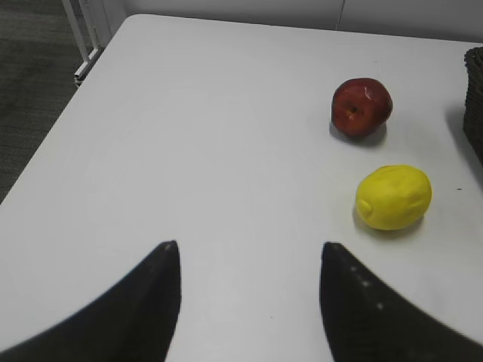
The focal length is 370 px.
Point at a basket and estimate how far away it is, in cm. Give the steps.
Pixel: (475, 99)
Endpoints: (472, 48), (472, 148)
Size in pixels = 148 - 48 = 100 px
True size ~ 11.1 cm
Depth = focal length * true size / size in pixels = 370 * 11.1 / 100 = 41.1 cm
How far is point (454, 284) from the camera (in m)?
0.330
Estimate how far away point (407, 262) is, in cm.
34.3
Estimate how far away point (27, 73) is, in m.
1.688
